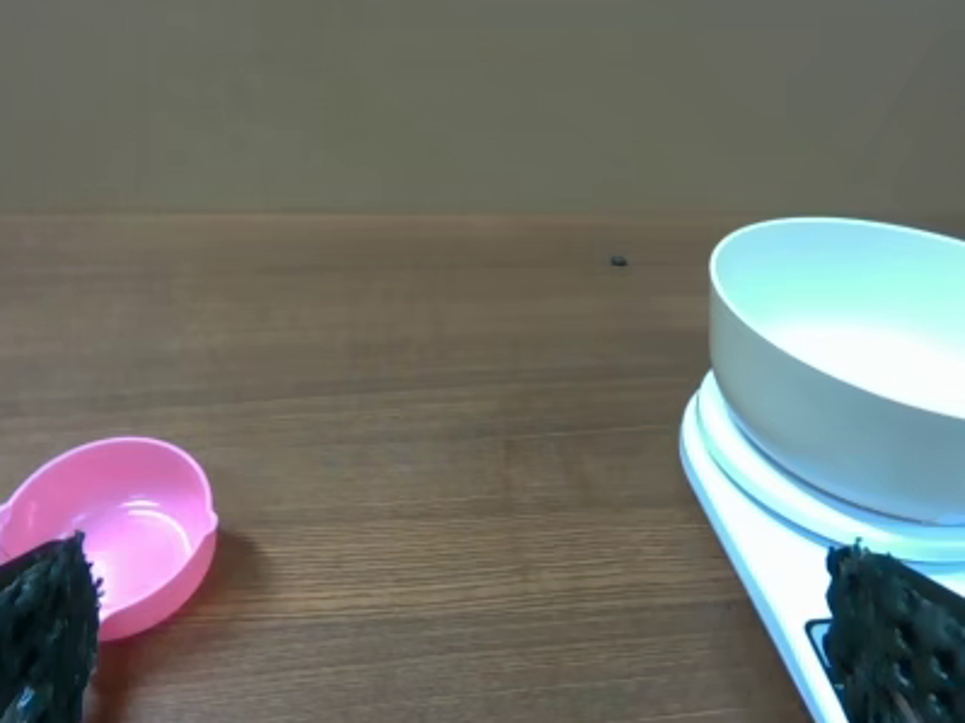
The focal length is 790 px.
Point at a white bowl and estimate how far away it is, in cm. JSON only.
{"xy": [932, 373], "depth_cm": 37.5}
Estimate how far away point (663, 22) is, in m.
0.57
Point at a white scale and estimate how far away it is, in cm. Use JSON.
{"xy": [765, 528], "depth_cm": 31.2}
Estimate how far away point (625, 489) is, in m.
0.36
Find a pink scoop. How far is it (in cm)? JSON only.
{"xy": [119, 528], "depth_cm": 31.5}
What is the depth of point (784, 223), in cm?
37.8
